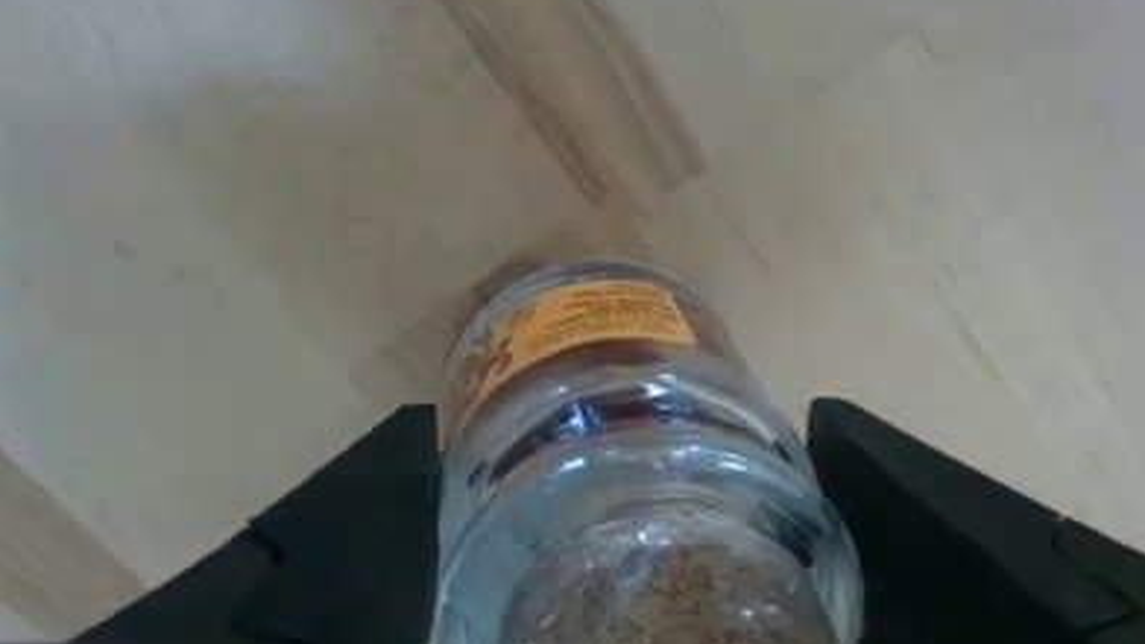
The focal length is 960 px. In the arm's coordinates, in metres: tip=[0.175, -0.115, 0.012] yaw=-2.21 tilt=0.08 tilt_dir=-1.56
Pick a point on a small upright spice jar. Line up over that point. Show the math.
Small upright spice jar: at (645, 560)
Going straight down, the gripper lands at: (644, 452)
Offset right in the image ≈ -0.005 m
Offset up in the image ≈ 0.009 m (measured parallel to the ground, though from here the point appears below the landing spot)
Image right, in the arm's axes = (cos(yaw), sin(yaw)) = (cos(-2.21), sin(-2.21)) = (-0.597, -0.803)
Image up, in the arm's axes = (-sin(yaw), cos(yaw)) = (0.803, -0.597)
Move = offset right × image right + offset up × image up = -0.005 × (-0.597, -0.803) + 0.009 × (0.803, -0.597) = (0.010, -0.001) m
Target = tip + move = (0.175, -0.115) + (0.010, -0.001) = (0.185, -0.116) m
Length of the move = √(0.010² + (-0.001)²) = 0.010 m
Already lined up (within 0.02 m)? 0.010 < 0.02, so yes
